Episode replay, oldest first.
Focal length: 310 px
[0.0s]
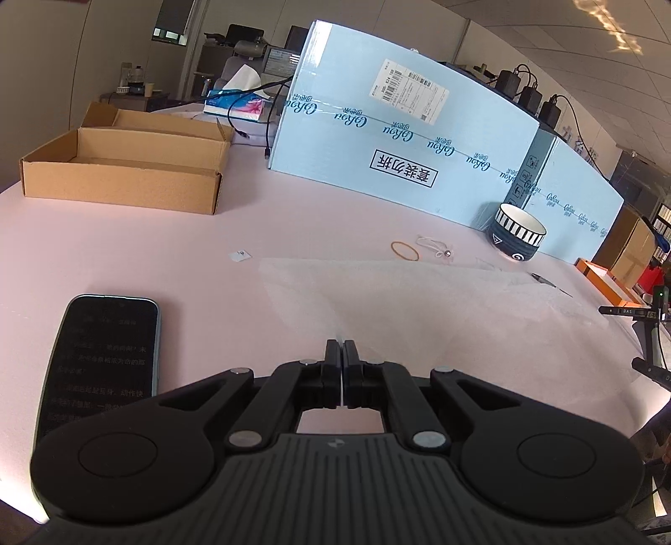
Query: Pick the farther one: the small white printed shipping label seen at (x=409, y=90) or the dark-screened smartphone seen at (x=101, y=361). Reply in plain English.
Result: For the small white printed shipping label seen at (x=409, y=90) versus the dark-screened smartphone seen at (x=101, y=361), the deeper object is the small white printed shipping label.
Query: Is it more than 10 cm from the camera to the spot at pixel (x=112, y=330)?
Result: yep
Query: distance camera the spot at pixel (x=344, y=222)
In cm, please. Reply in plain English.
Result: Relative to the camera, the spot at pixel (x=344, y=222) sits at a depth of 43.3 cm.
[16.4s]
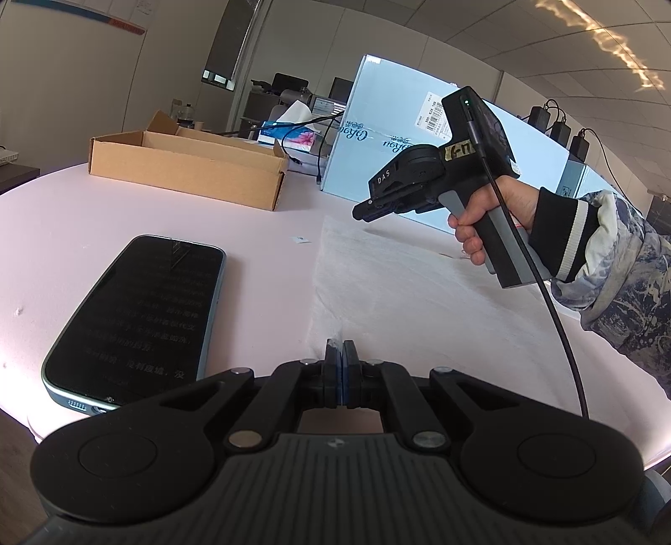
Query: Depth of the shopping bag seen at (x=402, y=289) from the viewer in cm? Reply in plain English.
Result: From where the picture was taken, the shopping bag seen at (x=402, y=289) is about 28.9 cm away.
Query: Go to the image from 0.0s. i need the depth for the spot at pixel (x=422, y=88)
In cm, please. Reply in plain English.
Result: The depth of the spot at pixel (x=422, y=88) is 46.0 cm.
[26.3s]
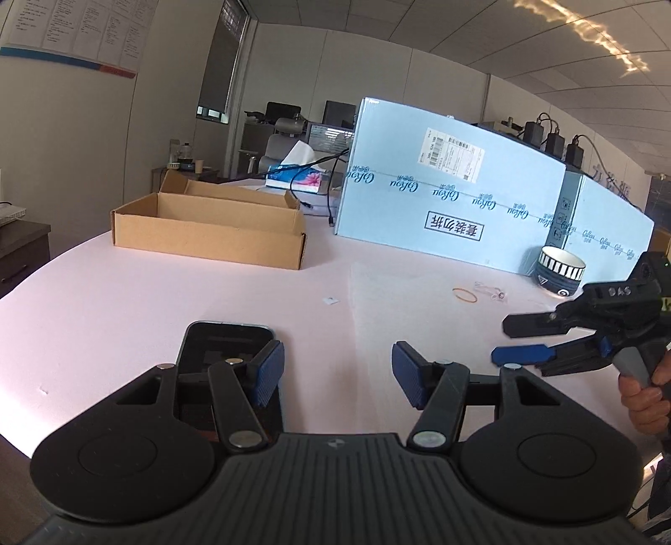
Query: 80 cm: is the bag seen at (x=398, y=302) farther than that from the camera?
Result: nope
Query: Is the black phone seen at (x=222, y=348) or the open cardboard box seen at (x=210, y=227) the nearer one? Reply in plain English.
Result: The nearer to the camera, of the black phone seen at (x=222, y=348) and the open cardboard box seen at (x=210, y=227), is the black phone.
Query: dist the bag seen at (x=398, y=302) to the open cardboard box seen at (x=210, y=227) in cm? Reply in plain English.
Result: Measured point to point, the bag seen at (x=398, y=302) and the open cardboard box seen at (x=210, y=227) are 25.6 cm apart.
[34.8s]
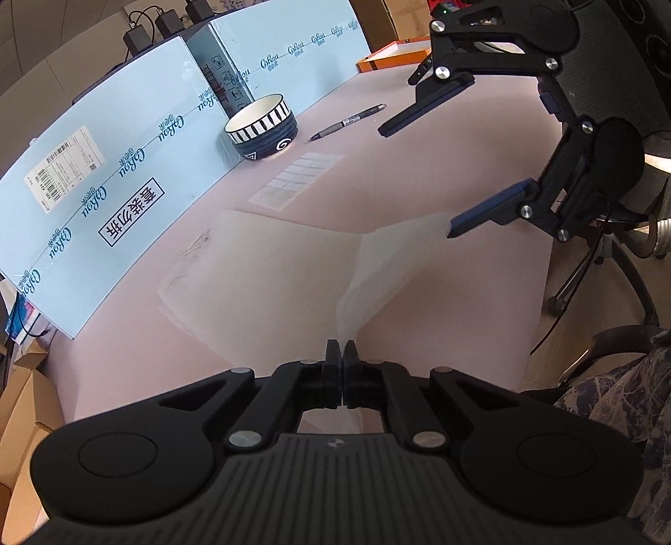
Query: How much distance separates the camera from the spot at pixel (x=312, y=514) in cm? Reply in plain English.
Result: Measured from the camera, the spot at pixel (x=312, y=514) is 3.8 cm away.
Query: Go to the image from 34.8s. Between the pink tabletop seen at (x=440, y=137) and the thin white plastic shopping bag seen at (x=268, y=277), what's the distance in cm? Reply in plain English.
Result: Going straight from the pink tabletop seen at (x=440, y=137) to the thin white plastic shopping bag seen at (x=268, y=277) covers 26.0 cm.
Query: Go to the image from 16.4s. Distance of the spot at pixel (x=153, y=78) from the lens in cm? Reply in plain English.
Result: The spot at pixel (x=153, y=78) is at a depth of 165.8 cm.
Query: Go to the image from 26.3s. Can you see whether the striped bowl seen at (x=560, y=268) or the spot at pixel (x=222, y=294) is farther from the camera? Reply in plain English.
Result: Out of the striped bowl seen at (x=560, y=268) and the spot at pixel (x=222, y=294), the one further from the camera is the striped bowl seen at (x=560, y=268).
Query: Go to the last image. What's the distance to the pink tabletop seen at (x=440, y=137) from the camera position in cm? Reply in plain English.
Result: The distance between the lens and the pink tabletop seen at (x=440, y=137) is 34.4 cm.
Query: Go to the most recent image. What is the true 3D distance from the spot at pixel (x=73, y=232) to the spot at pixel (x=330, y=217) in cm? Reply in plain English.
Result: The distance separating the spot at pixel (x=73, y=232) and the spot at pixel (x=330, y=217) is roughly 40.7 cm.
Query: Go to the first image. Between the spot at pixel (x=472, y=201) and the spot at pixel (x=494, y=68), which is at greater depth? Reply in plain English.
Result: Between the spot at pixel (x=472, y=201) and the spot at pixel (x=494, y=68), the object deeper in the scene is the spot at pixel (x=494, y=68).
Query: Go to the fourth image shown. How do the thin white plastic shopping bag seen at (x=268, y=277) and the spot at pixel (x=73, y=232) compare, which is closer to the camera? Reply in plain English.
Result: Of the thin white plastic shopping bag seen at (x=268, y=277) and the spot at pixel (x=73, y=232), the shallower in depth is the thin white plastic shopping bag seen at (x=268, y=277).
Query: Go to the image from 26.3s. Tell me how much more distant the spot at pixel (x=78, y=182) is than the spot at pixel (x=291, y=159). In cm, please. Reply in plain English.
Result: Taking the spot at pixel (x=291, y=159) as the reference, the spot at pixel (x=78, y=182) is farther away by 40.9 cm.
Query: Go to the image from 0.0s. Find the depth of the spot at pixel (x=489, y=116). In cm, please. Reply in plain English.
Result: Relative to the camera, the spot at pixel (x=489, y=116) sits at a depth of 49.0 cm.
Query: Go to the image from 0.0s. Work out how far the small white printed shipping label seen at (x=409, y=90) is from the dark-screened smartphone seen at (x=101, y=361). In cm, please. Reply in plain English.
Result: Taking depth into account, the small white printed shipping label seen at (x=409, y=90) and the dark-screened smartphone seen at (x=101, y=361) are 55.1 cm apart.
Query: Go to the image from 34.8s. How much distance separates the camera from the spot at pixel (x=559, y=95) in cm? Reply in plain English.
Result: The spot at pixel (x=559, y=95) has a depth from the camera of 11.5 cm.
